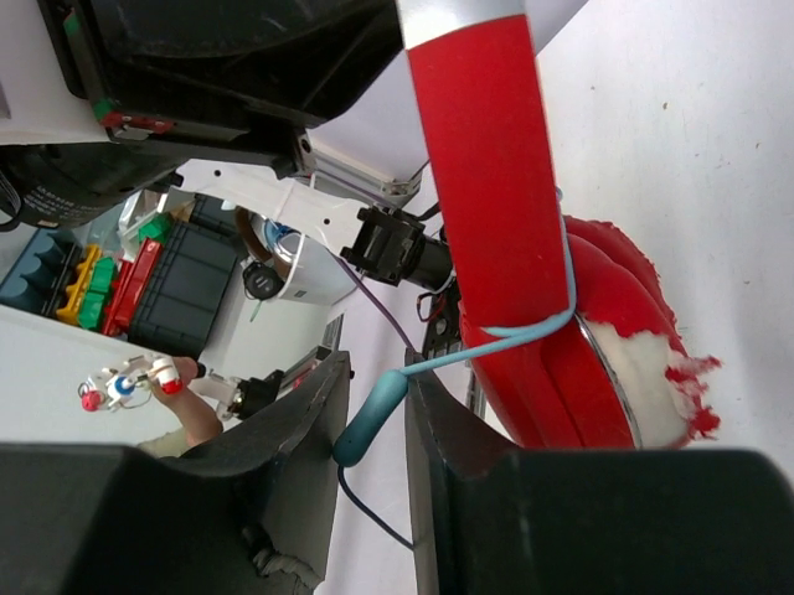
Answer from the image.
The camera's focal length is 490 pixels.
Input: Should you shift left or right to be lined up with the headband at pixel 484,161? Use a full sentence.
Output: Horizontally, the headband at pixel 484,161 is offset from the gripper to the right.
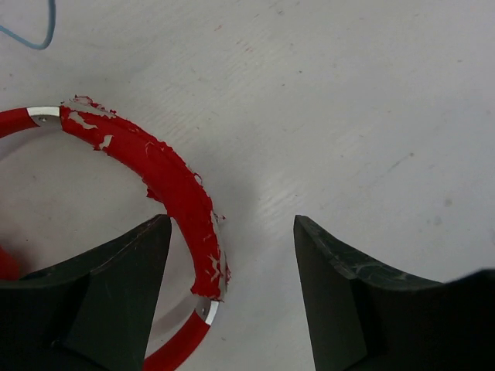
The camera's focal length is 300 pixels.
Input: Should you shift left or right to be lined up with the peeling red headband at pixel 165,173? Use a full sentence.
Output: Horizontally, the peeling red headband at pixel 165,173 is offset from the gripper to the left.
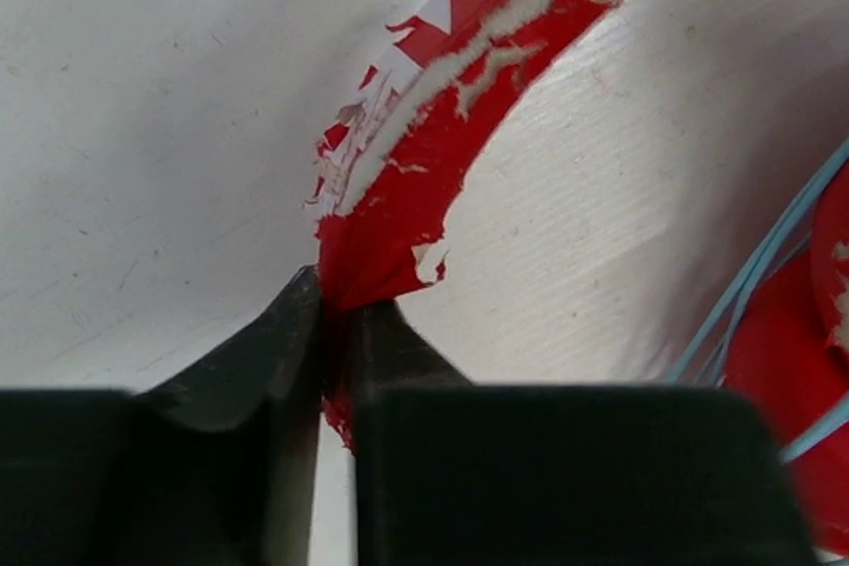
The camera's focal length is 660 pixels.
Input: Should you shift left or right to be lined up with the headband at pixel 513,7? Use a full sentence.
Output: Horizontally, the headband at pixel 513,7 is offset from the gripper to the right.
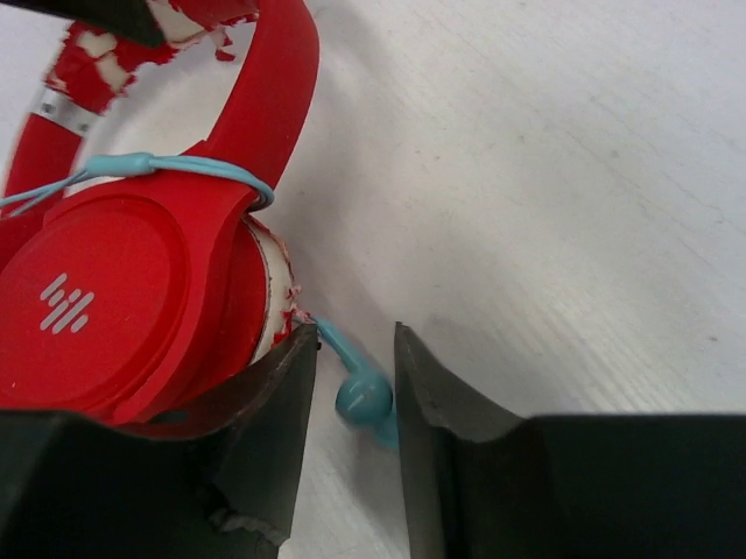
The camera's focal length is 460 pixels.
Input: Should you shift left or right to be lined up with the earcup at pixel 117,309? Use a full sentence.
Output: Horizontally, the earcup at pixel 117,309 is offset from the gripper to the left.
